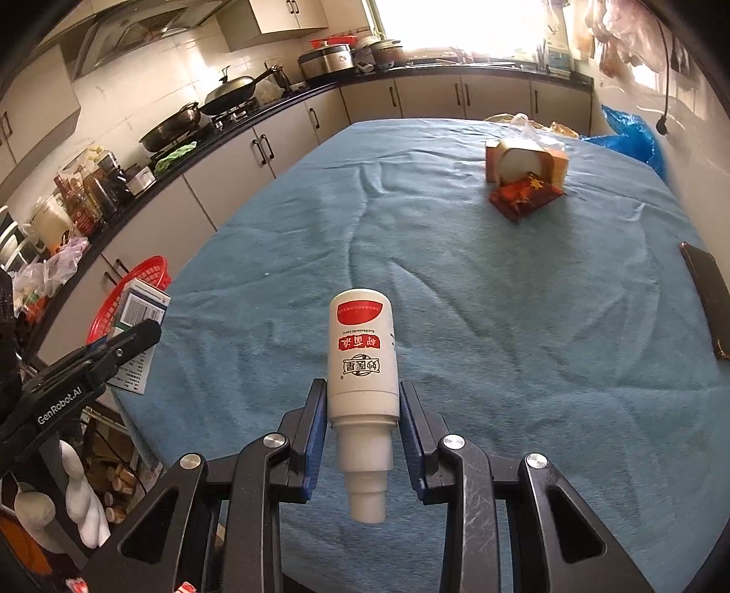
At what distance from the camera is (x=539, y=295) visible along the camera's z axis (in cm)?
17.7

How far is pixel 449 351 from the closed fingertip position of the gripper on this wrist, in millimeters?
70

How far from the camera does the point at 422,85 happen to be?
1.097 meters

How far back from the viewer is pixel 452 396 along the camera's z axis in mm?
151

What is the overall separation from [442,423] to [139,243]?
97.6 centimetres

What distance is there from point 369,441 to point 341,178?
1.168 ft

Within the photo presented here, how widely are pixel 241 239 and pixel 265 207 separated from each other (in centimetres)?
7.1

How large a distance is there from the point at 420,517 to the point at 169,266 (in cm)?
101.2

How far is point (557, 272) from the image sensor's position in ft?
0.605

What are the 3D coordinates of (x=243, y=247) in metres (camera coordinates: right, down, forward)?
(-0.136, -0.080, 0.303)

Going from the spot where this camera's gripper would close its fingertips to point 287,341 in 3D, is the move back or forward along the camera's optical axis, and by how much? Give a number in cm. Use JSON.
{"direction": "forward", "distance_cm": 7.4}

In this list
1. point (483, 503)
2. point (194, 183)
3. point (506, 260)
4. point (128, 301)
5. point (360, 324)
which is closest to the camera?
point (483, 503)

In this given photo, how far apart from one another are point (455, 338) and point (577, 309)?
102mm

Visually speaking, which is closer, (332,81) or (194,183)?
(194,183)

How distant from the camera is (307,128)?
1190 millimetres

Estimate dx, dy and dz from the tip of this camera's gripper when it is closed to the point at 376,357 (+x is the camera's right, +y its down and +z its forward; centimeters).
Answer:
(0.6, -2.0, -2.3)

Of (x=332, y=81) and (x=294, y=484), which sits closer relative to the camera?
(x=294, y=484)

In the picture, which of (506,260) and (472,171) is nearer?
(506,260)

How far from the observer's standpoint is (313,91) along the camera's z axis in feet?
3.684

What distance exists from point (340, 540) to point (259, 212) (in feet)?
1.234

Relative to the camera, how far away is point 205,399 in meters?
0.186

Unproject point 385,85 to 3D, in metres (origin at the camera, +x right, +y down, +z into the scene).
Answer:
(0.148, -1.285, 1.175)

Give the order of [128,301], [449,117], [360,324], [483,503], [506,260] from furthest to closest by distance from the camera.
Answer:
1. [449,117]
2. [506,260]
3. [128,301]
4. [360,324]
5. [483,503]

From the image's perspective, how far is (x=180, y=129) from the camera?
0.779 meters

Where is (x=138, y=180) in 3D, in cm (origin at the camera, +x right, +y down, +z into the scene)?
(-72.4, -44.1, 62.4)

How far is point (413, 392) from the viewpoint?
107 mm

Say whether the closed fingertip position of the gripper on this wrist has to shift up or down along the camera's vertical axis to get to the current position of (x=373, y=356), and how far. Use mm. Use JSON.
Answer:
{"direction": "up", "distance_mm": 21}
